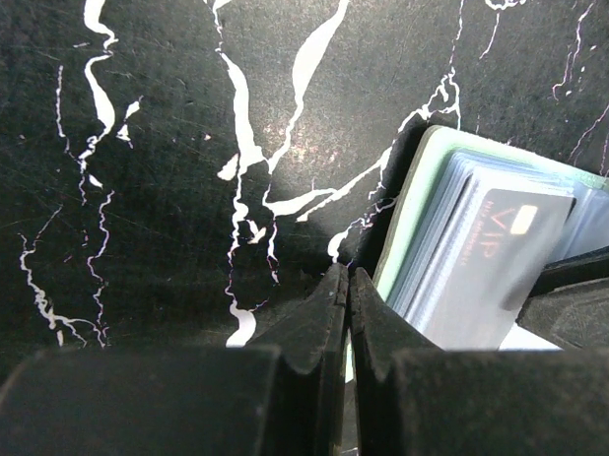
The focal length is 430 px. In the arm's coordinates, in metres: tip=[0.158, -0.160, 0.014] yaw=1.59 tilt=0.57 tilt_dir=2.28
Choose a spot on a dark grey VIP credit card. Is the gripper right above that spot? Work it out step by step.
Dark grey VIP credit card: pixel (510, 241)
Going straight down, the gripper lands at: (344, 271)
Gap right in the picture ≈ 0.063 m
Gap up in the picture ≈ 0.003 m
Picture right, in the arm's axes = (cos(yaw), sin(yaw)) = (cos(1.59), sin(1.59)) = (-0.019, 1.000)
Picture up, in the arm's axes = (-sin(yaw), cos(yaw)) = (-1.000, -0.019)
Move = gap right × picture right + gap up × picture up = 0.063 × (-0.019, 1.000) + 0.003 × (-1.000, -0.019) = (-0.004, 0.063) m
New position = tip + move = (0.158, -0.160) + (-0.004, 0.063) = (0.154, -0.097) m
Length of the move = √((-0.004)² + 0.063²) = 0.063 m
Lined up (within 0.02 m)? 0.063 ≥ 0.02, so no
